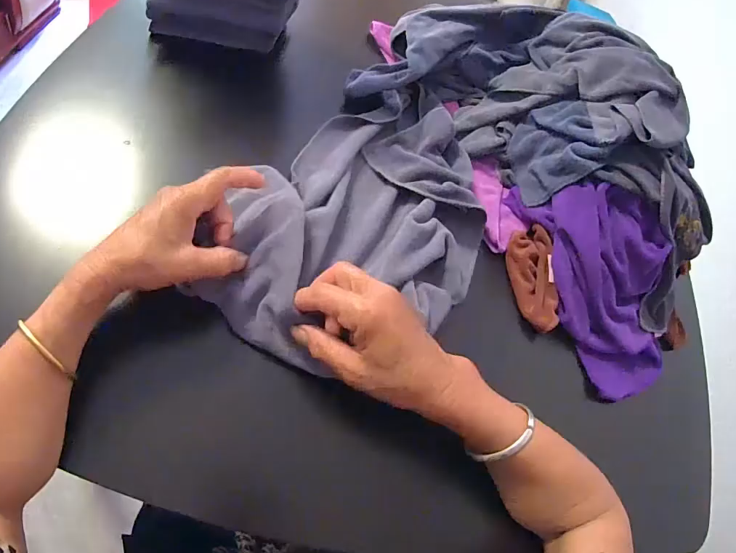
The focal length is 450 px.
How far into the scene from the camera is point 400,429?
0.35 meters

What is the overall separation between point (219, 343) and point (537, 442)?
0.26 metres

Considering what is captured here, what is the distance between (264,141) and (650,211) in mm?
614

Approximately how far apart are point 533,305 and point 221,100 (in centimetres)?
56.5

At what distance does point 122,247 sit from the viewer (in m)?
0.27

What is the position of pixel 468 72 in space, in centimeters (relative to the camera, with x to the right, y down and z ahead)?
(14.0, -27.0, 54.2)

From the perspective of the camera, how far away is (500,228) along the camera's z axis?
0.48 meters

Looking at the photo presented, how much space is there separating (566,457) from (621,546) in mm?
95

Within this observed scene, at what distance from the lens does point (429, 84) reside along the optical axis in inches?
21.14

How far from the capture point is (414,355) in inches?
11.65

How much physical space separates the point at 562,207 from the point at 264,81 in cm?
49.7

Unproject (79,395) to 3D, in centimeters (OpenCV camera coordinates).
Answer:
(-22.7, 9.5, 29.1)

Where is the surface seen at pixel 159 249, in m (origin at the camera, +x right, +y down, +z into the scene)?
(-0.139, -0.019, 0.275)

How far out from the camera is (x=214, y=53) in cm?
60.4

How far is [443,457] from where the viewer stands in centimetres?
33.9

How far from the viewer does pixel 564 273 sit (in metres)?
0.44

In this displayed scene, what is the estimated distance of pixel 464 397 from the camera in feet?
0.97

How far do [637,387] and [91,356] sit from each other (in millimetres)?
560
